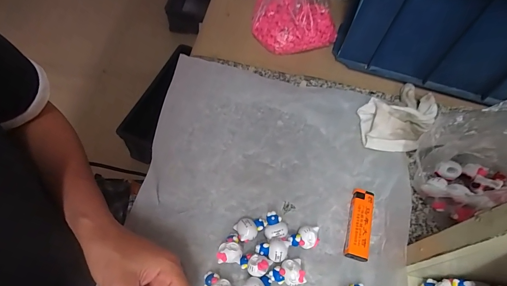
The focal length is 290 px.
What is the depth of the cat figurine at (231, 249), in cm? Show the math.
Opposite edges: (232, 234), (232, 263)
Real span: about 3.2 cm
Span in the image = 263 - 234 = 29 px
Depth = focal length * real span / span in the image = 290 * 3.2 / 29 = 32.0 cm
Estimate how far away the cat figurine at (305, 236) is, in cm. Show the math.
Opposite edges: (288, 237), (318, 237)
Real span: about 3.3 cm
Span in the image = 318 - 288 = 30 px
Depth = focal length * real span / span in the image = 290 * 3.3 / 30 = 31.9 cm
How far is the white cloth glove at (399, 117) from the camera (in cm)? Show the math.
Opposite edges: (357, 113), (437, 113)
Real span: about 10.6 cm
Span in the image = 437 - 357 = 80 px
Depth = focal length * real span / span in the image = 290 * 10.6 / 80 = 38.4 cm
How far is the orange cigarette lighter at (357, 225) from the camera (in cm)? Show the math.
Opposite edges: (365, 190), (355, 259)
Real span: about 7.9 cm
Span in the image = sqrt((365 - 355)^2 + (259 - 190)^2) = 70 px
Depth = focal length * real span / span in the image = 290 * 7.9 / 70 = 32.7 cm
